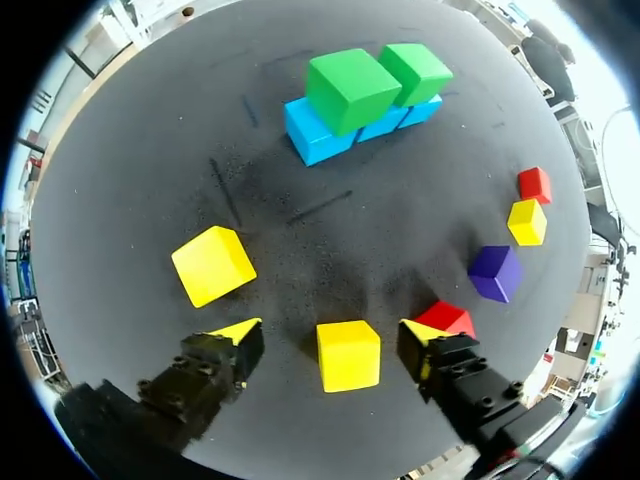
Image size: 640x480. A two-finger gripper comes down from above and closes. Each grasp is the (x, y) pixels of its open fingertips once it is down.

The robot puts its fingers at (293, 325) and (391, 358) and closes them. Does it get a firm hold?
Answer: Yes

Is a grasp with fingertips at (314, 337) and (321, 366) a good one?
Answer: No

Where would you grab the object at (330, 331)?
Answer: [[299, 351], [385, 343]]

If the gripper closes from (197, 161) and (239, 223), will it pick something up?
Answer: No

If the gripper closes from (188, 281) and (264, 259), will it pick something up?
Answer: Yes

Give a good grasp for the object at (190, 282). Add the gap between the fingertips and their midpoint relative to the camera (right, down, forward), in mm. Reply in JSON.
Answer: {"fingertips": [[204, 217], [243, 311]], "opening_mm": 58, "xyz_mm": [-60, 11, 107]}

